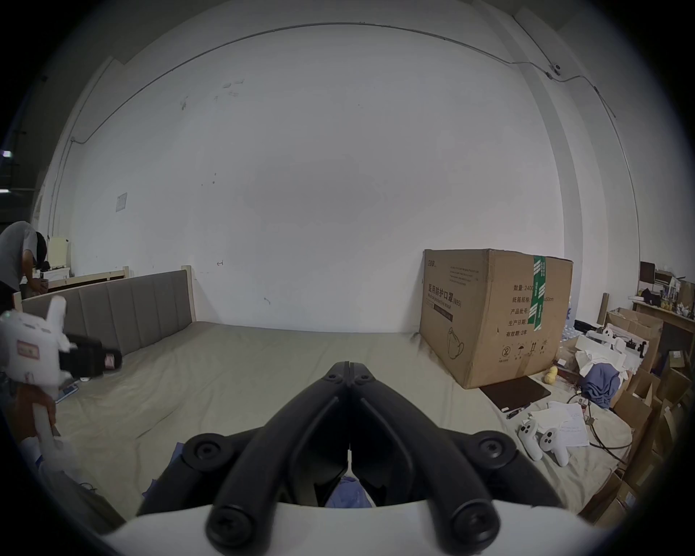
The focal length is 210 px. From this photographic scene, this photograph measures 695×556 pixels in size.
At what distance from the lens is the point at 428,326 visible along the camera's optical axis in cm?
104.6

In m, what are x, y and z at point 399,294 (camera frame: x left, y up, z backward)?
(-0.307, -0.095, -1.174)

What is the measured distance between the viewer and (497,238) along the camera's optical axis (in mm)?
1108

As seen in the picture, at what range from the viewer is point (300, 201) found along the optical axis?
1116 mm

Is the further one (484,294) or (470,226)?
(470,226)

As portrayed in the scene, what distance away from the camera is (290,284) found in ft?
3.85

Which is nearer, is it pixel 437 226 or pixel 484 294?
pixel 484 294

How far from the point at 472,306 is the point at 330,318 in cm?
78.9

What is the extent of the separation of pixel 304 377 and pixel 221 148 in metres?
1.50

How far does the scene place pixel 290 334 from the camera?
1.10 m

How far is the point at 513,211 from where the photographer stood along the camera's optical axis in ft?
3.55

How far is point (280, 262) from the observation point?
1.16 metres

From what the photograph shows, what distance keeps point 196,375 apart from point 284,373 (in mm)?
353

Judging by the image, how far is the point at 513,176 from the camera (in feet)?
3.42

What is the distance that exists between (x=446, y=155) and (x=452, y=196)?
0.28 m

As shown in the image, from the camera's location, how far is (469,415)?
45.4cm

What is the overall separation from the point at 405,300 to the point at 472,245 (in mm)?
558

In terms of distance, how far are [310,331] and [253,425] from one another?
747 mm

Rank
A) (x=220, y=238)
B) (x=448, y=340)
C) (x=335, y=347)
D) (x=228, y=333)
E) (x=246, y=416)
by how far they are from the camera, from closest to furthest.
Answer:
1. (x=246, y=416)
2. (x=448, y=340)
3. (x=335, y=347)
4. (x=228, y=333)
5. (x=220, y=238)

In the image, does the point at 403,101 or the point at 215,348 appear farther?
the point at 403,101

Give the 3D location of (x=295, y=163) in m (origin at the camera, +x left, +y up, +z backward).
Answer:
(0.307, 0.691, -1.087)

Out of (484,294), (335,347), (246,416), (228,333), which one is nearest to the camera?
(246,416)

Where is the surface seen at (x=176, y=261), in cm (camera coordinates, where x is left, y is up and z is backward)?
(124.3, 12.6, -115.9)
